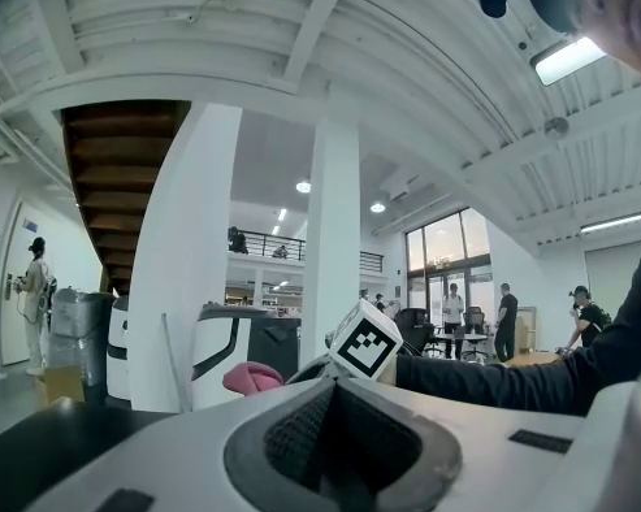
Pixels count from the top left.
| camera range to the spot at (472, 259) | 4892 millimeters |
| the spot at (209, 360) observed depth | 1019 millimeters |
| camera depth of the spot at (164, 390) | 837 millimeters |
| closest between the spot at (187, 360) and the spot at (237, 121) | The spot at (187, 360) |
